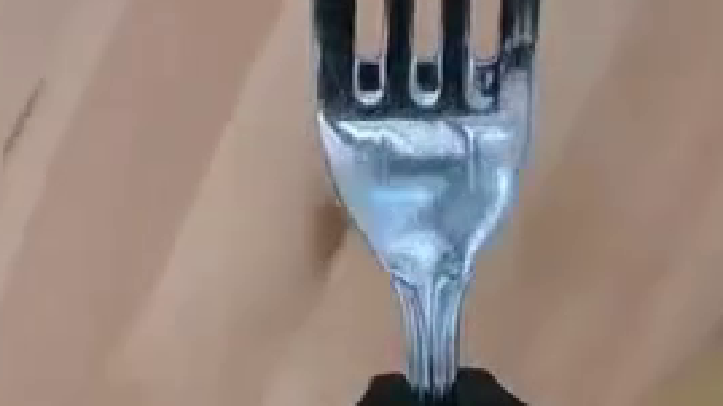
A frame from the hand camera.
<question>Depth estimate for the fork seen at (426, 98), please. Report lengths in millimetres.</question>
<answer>104 mm, roughly.</answer>
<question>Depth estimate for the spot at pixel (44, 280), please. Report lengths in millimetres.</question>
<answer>264 mm, roughly.</answer>
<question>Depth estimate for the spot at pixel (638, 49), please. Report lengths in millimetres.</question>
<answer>246 mm, roughly.</answer>
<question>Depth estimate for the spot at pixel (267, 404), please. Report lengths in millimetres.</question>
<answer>260 mm, roughly.</answer>
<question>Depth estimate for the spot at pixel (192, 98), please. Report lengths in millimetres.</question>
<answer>258 mm, roughly.</answer>
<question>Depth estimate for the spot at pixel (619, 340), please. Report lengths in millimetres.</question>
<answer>250 mm, roughly.</answer>
